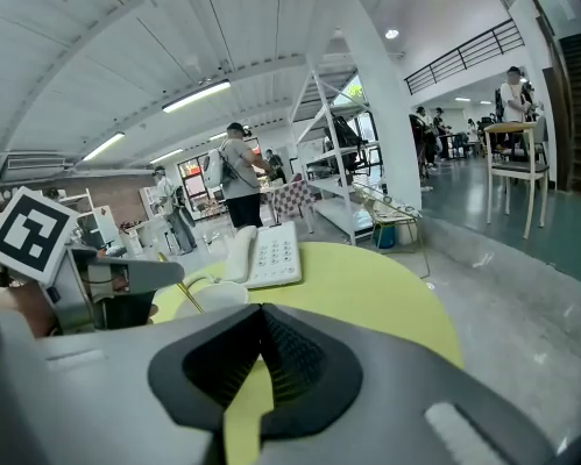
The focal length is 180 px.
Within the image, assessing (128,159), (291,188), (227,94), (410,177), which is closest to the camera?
(410,177)

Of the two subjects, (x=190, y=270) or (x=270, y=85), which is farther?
(x=270, y=85)

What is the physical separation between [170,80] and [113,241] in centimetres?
374.7

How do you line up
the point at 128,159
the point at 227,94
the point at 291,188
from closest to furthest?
the point at 291,188 < the point at 227,94 < the point at 128,159

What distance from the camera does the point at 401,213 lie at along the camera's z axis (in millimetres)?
1205

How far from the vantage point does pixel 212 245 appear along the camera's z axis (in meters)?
2.908

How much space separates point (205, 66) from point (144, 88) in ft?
3.231

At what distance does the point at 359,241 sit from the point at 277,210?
98.7 centimetres

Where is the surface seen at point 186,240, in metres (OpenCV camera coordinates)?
(-1.831, 0.160, 2.796)

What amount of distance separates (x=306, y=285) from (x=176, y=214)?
3.052 meters

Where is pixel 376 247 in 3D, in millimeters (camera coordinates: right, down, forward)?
(898, 158, 1790)

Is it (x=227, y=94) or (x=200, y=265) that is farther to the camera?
(x=227, y=94)

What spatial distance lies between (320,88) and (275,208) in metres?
1.284

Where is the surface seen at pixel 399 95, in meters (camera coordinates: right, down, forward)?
(0.987, -1.132, 1.166)

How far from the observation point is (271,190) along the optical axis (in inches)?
75.22

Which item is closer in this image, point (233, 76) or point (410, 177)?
point (410, 177)

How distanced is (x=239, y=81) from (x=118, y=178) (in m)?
4.118

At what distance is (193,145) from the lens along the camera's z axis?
3.602 metres

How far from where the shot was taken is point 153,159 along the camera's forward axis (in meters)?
3.462

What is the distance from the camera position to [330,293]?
30.2 centimetres

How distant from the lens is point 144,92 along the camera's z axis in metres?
1.616

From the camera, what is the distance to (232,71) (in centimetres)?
206.0

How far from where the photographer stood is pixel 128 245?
3.377 metres
